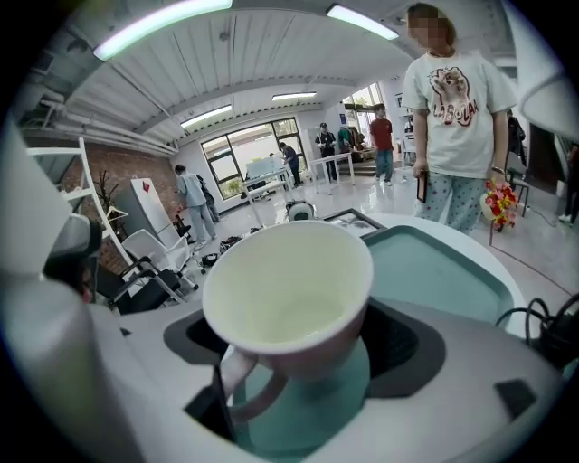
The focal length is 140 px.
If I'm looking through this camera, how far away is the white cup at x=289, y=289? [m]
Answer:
I'd estimate 0.093 m.
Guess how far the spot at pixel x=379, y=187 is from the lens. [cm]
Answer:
The depth is 239.4 cm.
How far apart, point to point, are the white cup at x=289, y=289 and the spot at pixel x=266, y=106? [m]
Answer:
Close to 5.178 m.
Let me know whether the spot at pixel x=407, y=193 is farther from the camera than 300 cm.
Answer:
No.
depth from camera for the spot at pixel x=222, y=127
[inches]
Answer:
I'd say 132.1 in.
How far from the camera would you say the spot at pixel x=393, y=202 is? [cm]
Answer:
The camera is 176.7 cm from the spot at pixel x=393, y=202.
